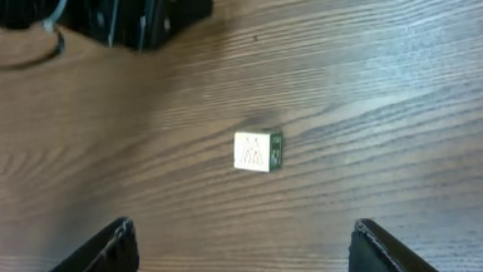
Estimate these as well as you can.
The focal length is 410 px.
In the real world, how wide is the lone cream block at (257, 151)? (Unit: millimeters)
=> 41 mm
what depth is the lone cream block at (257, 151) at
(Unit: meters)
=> 0.323 m
